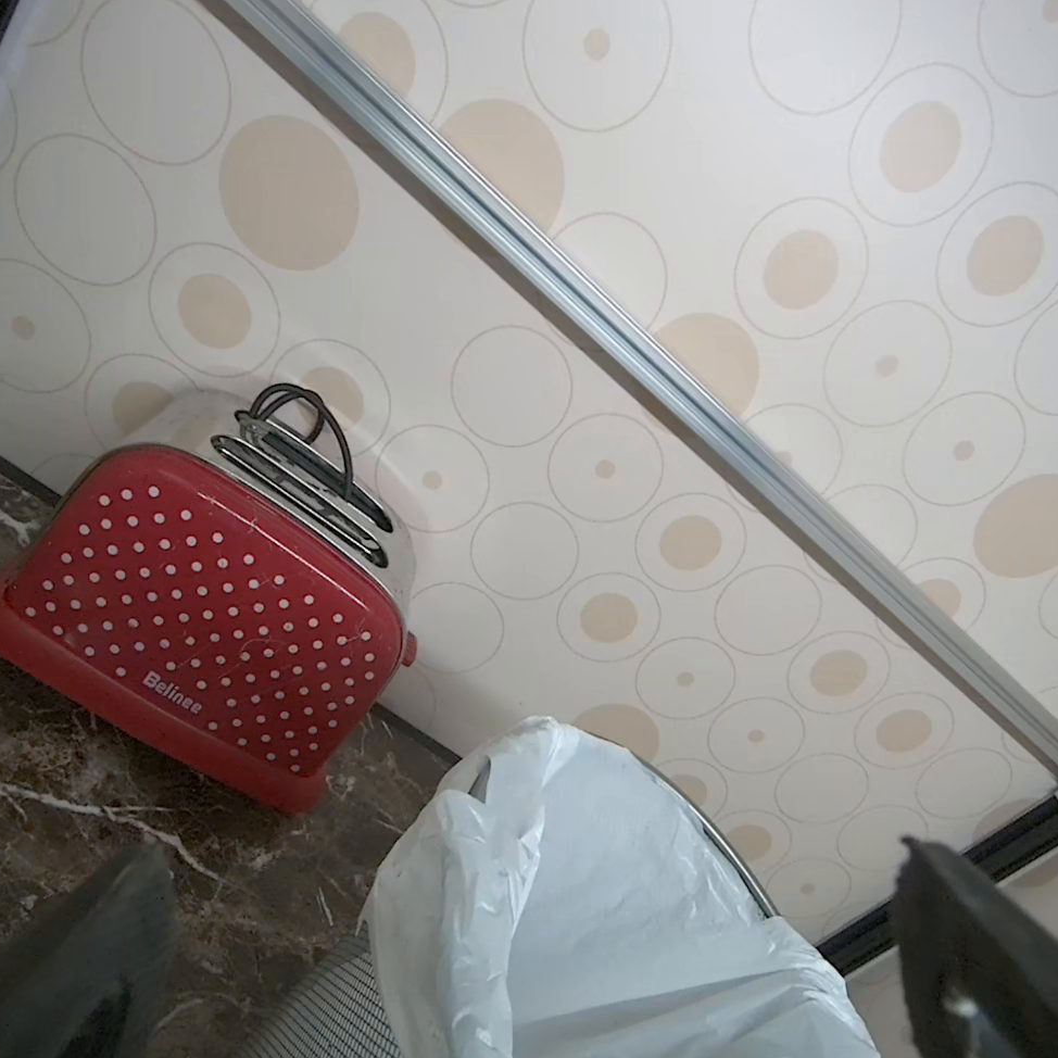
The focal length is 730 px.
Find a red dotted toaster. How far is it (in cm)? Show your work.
Pixel: (202, 601)
Opposite edges: (84, 474), (388, 681)
Size in pixels = sqrt((388 - 84)^2 + (681 - 474)^2) = 368 px
Real size: about 24.1 cm
Distance = focal length * real size / size in pixels = 730 * 24.1 / 368 = 47.8 cm
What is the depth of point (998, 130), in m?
0.541
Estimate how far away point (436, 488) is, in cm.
67.1
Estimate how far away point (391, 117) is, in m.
0.516
